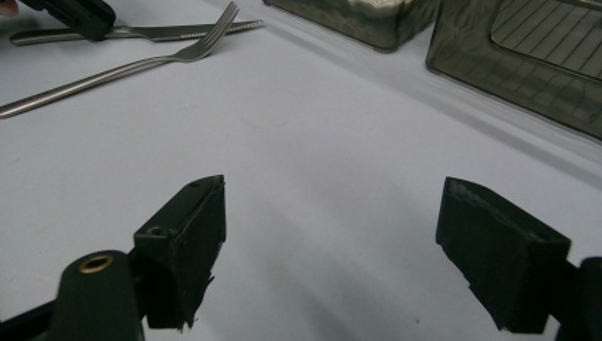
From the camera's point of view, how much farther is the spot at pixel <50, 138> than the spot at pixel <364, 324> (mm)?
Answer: About 81 millimeters
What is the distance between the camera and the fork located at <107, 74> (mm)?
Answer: About 234 millimeters
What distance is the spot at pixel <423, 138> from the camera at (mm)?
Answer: About 174 millimeters
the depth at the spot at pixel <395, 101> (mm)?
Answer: About 195 millimeters
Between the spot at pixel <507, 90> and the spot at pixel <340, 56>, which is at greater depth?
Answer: The spot at pixel <340, 56>
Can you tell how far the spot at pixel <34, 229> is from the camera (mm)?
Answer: About 161 millimeters
